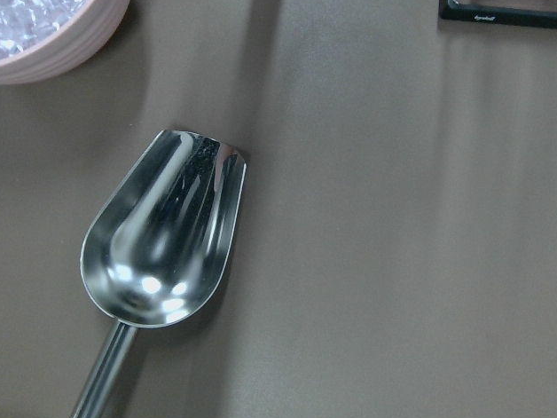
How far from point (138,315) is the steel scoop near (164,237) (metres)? ~0.057 meters
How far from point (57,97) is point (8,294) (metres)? ~0.159 meters
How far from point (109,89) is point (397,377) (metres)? ~0.319 meters
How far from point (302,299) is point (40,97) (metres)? ~0.263 meters
